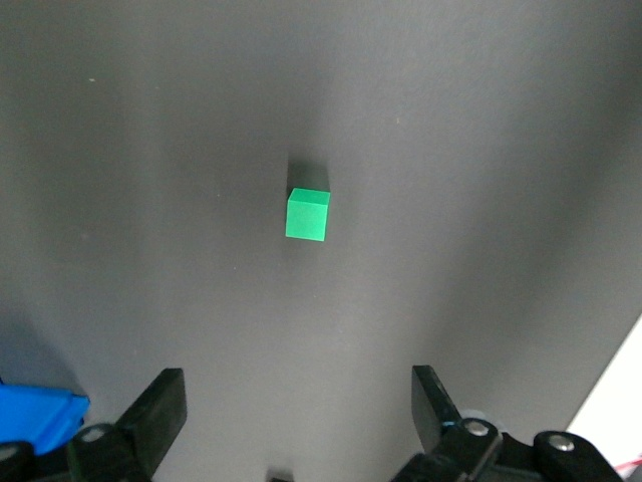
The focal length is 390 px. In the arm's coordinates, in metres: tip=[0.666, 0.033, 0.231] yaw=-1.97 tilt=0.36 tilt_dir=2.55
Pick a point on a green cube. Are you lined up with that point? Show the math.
Green cube: pixel (306, 220)
Spot straight below the gripper: (328, 216)
Gap right in the image ≈ -0.019 m
Gap up in the image ≈ -0.002 m
Image right, in the arm's axes = (cos(yaw), sin(yaw)) = (cos(-1.97), sin(-1.97)) = (-0.389, -0.921)
Image up, in the arm's axes = (-sin(yaw), cos(yaw)) = (0.921, -0.389)
Move = gap right × image right + gap up × image up = -0.019 × (-0.389, -0.921) + (-0.002) × (0.921, -0.389) = (0.006, 0.018) m
New position = tip + move = (0.666, 0.033) + (0.006, 0.018) = (0.672, 0.051) m
Length of the move = √(0.006² + 0.018²) = 0.019 m
Lined up (within 0.02 m)? 0.019 < 0.02, so yes
